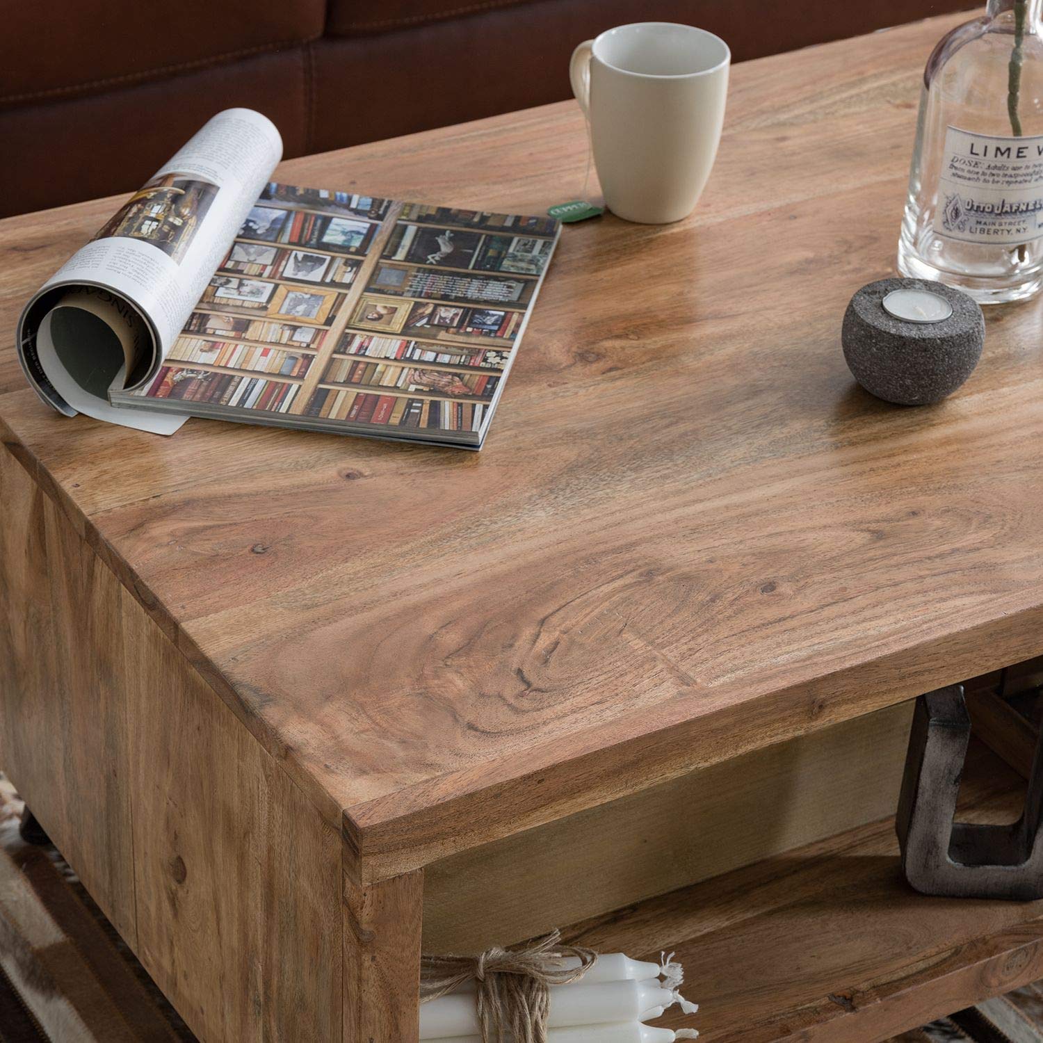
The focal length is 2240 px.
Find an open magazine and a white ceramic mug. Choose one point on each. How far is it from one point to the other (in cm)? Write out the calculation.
Open magazine: at (285, 304), depth ~ 112.3 cm
White ceramic mug: at (652, 114), depth ~ 118.7 cm
Difference in the image plane ~ 21.6 cm
Depth difference = 118.7 - 112.3 = 6.4 cm
Distance = sqrt(difference in the image plane**2 + depth difference**2) = sqrt(21.6**2 + 6.4**2) = 22.5 cm
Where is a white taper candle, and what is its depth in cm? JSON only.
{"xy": [560, 1007], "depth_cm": 104.0}
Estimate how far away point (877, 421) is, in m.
1.060
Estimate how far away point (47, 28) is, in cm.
160.0
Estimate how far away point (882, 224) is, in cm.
122.2
